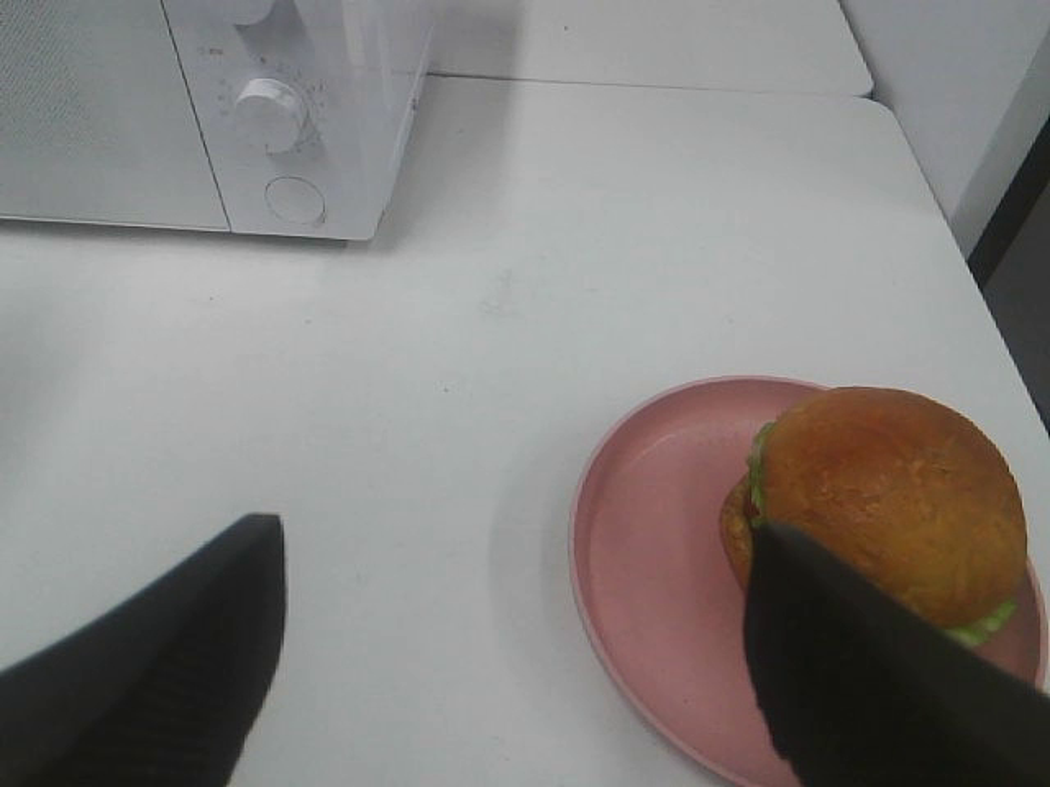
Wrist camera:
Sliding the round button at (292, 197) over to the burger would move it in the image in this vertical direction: down.
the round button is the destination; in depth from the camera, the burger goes farther
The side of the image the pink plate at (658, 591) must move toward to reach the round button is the left.
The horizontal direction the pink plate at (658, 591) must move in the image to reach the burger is right.
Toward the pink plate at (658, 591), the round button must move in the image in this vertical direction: down.
